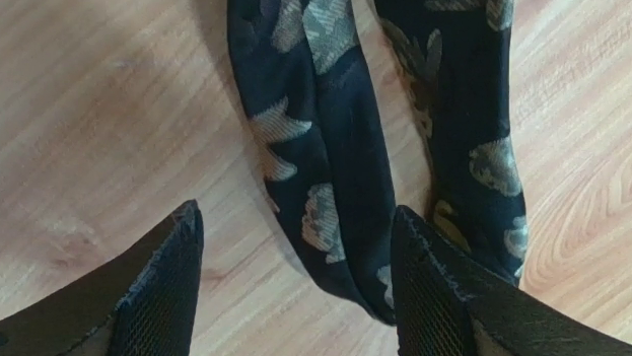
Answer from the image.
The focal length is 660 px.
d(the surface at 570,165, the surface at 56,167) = 15.0cm.
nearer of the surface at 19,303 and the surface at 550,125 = The surface at 19,303.
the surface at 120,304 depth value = 8.9cm.
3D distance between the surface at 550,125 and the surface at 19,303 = 15.3cm.
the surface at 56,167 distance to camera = 14.8cm.
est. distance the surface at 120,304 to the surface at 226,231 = 8.5cm.
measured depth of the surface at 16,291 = 16.1cm.
